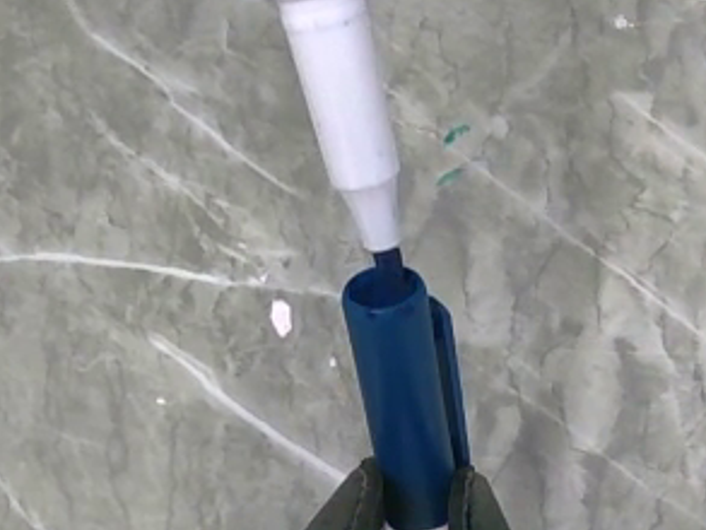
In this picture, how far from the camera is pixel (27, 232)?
about 23.1cm
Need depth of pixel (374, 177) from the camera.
about 10.6cm
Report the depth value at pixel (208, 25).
about 21.2cm
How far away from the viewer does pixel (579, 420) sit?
about 20.7cm
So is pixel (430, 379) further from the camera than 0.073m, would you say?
yes
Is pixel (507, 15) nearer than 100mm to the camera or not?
no
